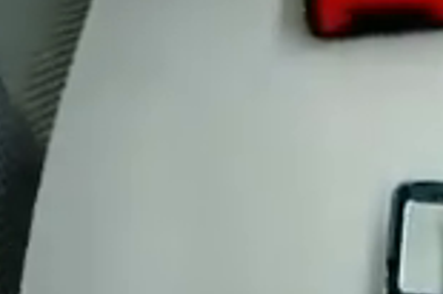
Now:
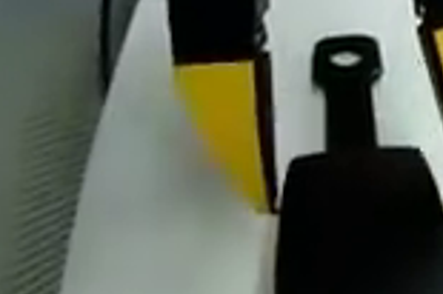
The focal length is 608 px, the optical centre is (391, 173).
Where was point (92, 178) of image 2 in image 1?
out of view
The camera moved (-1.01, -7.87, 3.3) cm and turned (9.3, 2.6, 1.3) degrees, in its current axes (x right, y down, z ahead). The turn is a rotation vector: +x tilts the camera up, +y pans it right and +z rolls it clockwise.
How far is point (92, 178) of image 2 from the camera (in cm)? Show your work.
Match in image 1: out of view, so can't triangulate
Depth by eye ≈ 22.2 cm
